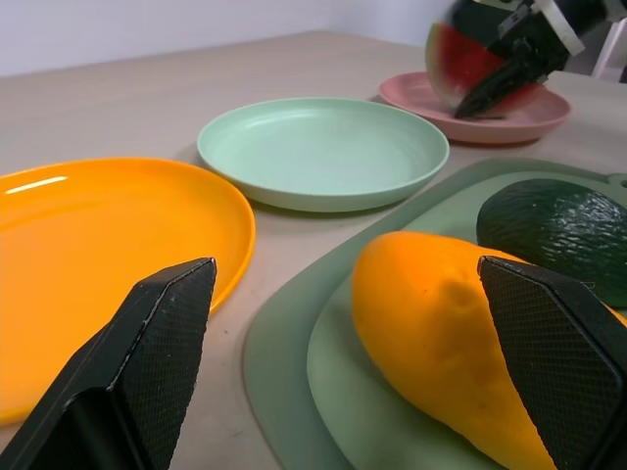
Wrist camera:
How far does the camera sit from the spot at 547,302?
About 7.2cm from the camera.
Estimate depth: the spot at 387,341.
It's about 11.4cm away.
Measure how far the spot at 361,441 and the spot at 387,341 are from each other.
Roughly 3.6cm in a straight line.
